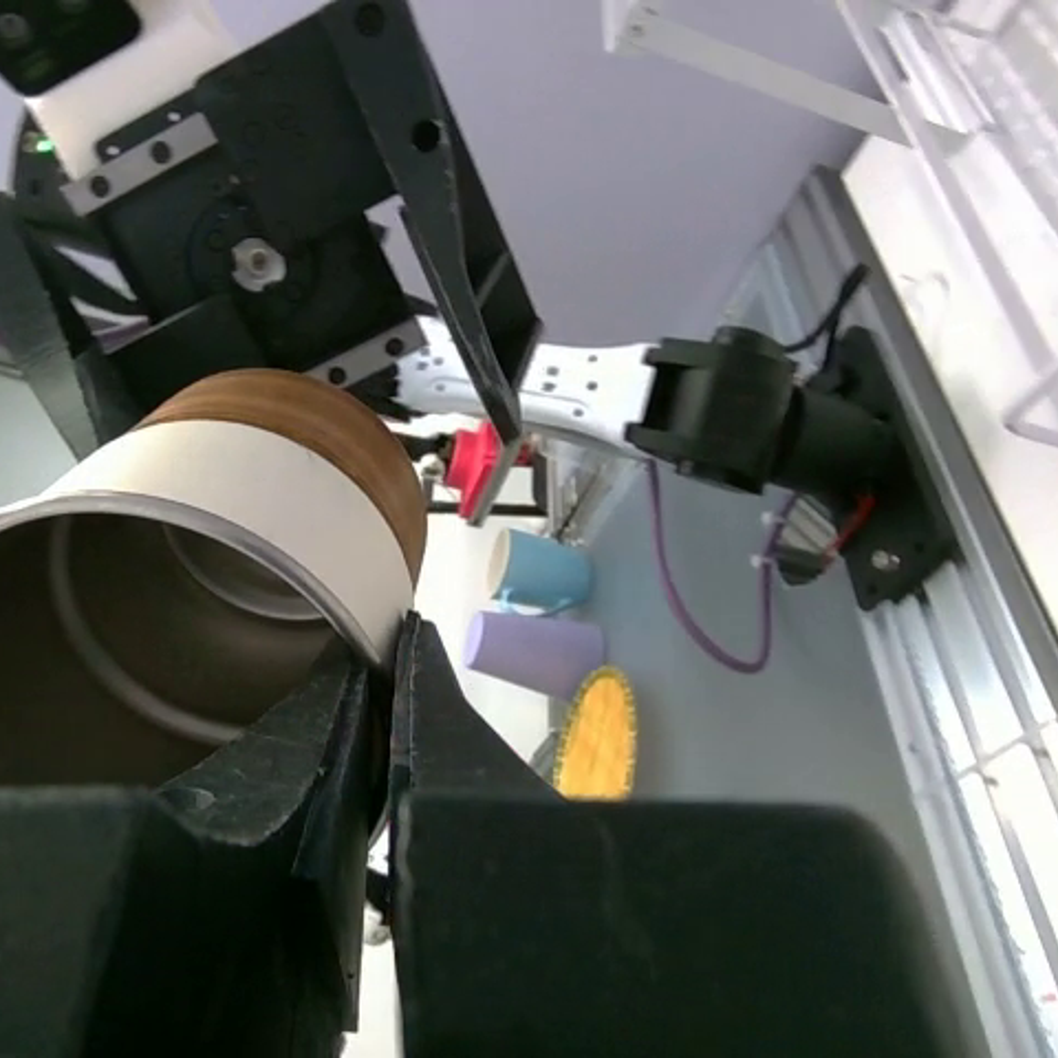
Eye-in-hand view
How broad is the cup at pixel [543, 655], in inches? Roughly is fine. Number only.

3

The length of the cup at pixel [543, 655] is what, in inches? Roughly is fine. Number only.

5

